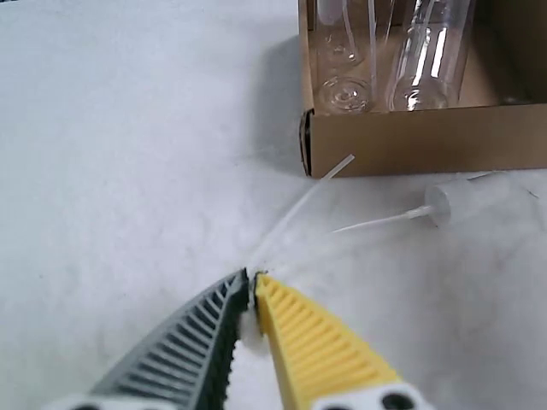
1. Is point column 199, row 90 farther from the camera than point column 44, row 325? Write 1 for yes and 0 for no.
1
2. What's the camera depth reading for point column 126, row 143 in centimeters? Reply in plain English.
Roughly 27.6 cm from the viewpoint.
3. If you measured from the camera, would point column 381, row 339 or point column 155, row 118 be closer? Reply in plain English.
It looks like point column 381, row 339 is nearer.
4. checking depth order, point column 144, row 49 or point column 146, row 170 nearer the camera? Reply in plain English.
Point column 146, row 170 is closest.
5. How far would I have to move to get from point column 44, row 325 to point column 199, row 90 in a straight line in centimeters? Reply in plain English.
Estimated: 18.8 cm.
